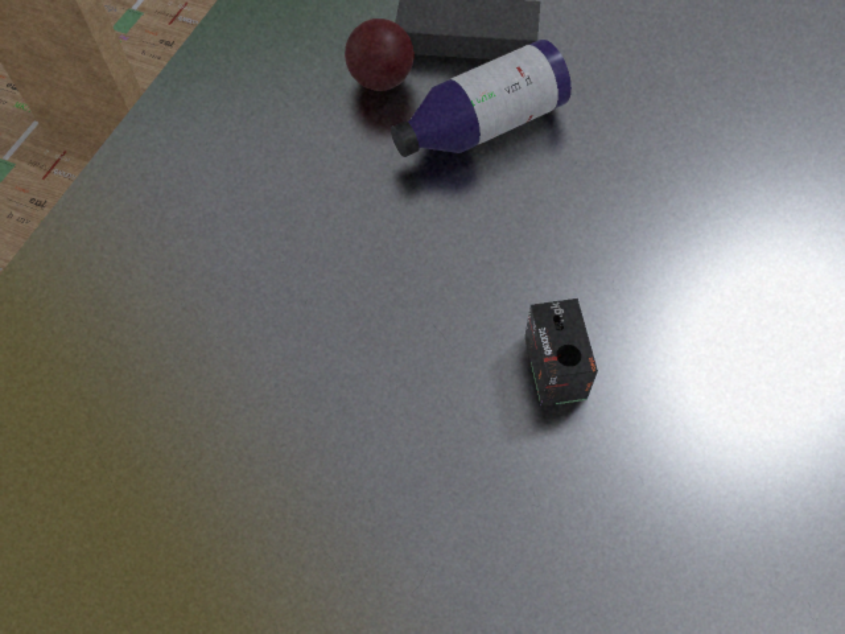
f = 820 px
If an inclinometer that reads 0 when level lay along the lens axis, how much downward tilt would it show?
61°

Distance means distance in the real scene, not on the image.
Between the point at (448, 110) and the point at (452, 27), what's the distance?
14.2 centimetres

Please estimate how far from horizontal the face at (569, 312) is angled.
0°

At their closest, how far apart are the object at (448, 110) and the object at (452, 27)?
2.0 centimetres

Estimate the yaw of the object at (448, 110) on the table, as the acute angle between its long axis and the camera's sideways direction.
30°

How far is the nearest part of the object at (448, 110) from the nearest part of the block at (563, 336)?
18.6 centimetres

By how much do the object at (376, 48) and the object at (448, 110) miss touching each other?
4.0 centimetres

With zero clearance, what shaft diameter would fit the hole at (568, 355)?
1.9 centimetres

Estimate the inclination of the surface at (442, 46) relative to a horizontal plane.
90°

